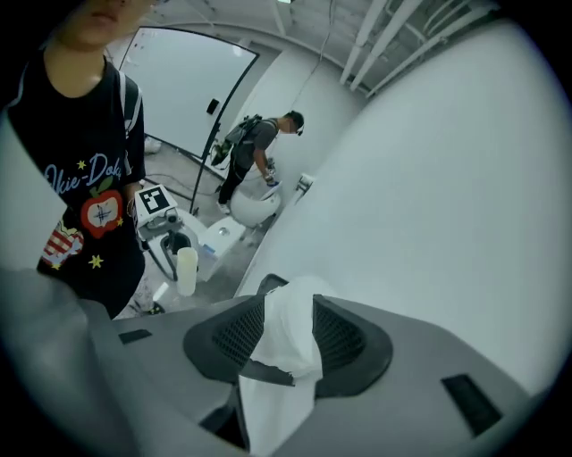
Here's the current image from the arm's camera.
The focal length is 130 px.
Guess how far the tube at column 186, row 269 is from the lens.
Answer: Maybe 19.4 centimeters.
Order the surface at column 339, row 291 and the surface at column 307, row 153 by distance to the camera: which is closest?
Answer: The surface at column 339, row 291 is in front.
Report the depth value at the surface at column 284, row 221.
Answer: Roughly 120.3 centimeters.
